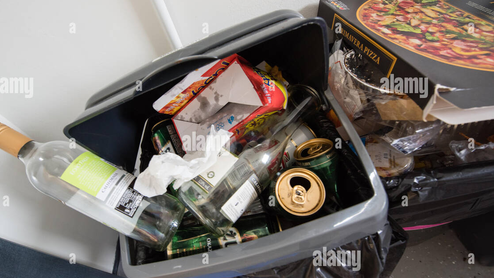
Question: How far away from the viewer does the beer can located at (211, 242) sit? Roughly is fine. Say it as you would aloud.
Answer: forty-one centimetres

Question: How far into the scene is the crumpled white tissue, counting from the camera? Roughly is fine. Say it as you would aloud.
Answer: thirty-eight centimetres

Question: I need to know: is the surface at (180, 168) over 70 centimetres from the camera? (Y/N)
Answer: N

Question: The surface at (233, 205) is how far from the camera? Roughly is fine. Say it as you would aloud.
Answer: thirty-nine centimetres

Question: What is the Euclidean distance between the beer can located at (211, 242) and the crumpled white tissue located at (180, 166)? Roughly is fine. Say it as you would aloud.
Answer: eleven centimetres

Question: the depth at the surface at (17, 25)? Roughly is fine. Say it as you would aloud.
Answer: forty-five centimetres

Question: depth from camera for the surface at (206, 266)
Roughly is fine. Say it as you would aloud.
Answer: thirty-six centimetres

